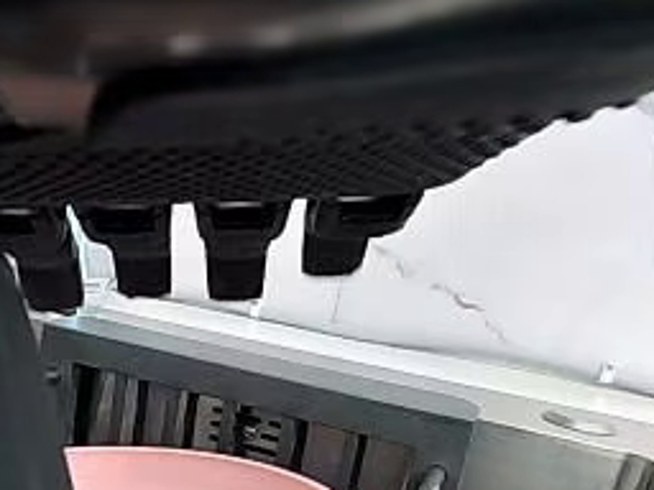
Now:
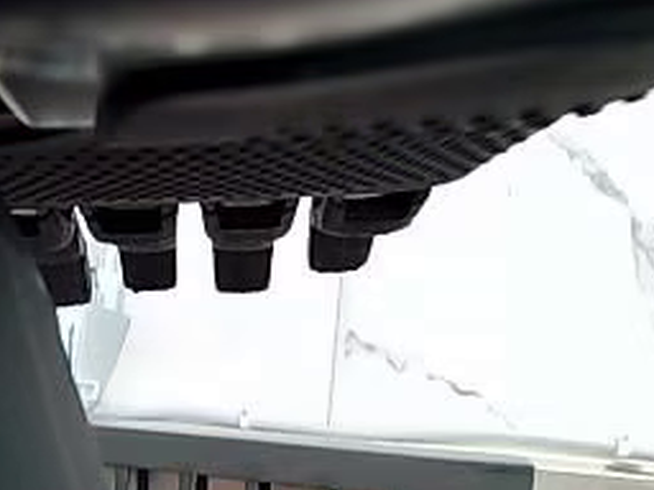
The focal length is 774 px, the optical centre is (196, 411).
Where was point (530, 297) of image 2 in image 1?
[545, 216]
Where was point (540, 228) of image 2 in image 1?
[568, 145]
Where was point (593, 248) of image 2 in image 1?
[619, 172]
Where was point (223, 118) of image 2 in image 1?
on the gripper
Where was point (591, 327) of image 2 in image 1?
[600, 254]
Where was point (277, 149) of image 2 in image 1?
on the gripper
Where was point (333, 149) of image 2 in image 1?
on the gripper
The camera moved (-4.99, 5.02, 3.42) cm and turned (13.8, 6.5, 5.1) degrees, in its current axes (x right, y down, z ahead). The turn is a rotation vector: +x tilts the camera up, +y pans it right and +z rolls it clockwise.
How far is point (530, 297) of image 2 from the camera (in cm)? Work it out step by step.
In image 1: (545, 216)
Lens distortion: small
Corrected for the turn = (545, 216) rotated by (-13.8, -6.5, -5.1) degrees = (425, 386)
Parallax in x = 425 − 530 = -105 px
Pixels from centre = 425 − 196 = 229 px
Depth = (focal length × move right − pixels from centre × move ahead) ÷ parallax = (774 × (-4.99) − 229 × 3.42) ÷ (-105) = (-3862.26 − 783.18) ÷ (-105) = -4645.44 ÷ (-105) = 44.2 cm
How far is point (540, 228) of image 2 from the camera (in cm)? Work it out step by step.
In image 1: (568, 145)
Lens distortion: small
Corrected for the turn = (568, 145) rotated by (-13.8, -6.5, -5.1) degrees = (434, 323)
Parallax in x = 434 − 540 = -106 px
Pixels from centre = 434 − 196 = 238 px
Depth = (focal length × move right − pixels from centre × move ahead) ÷ parallax = (774 × (-4.99) − 238 × 3.42) ÷ (-106) = (-3862.26 − 813.96) ÷ (-106) = -4676.22 ÷ (-106) = 44.1 cm
